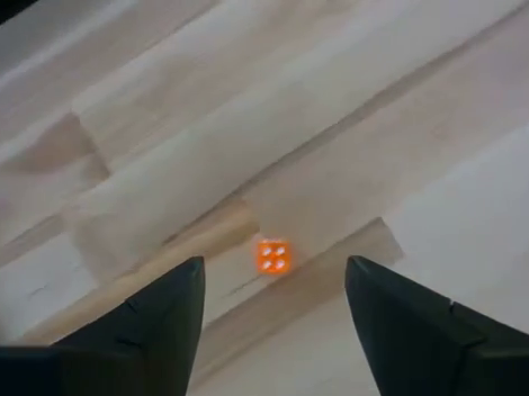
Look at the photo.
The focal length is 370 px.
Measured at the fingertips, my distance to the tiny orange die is 6 centimetres.
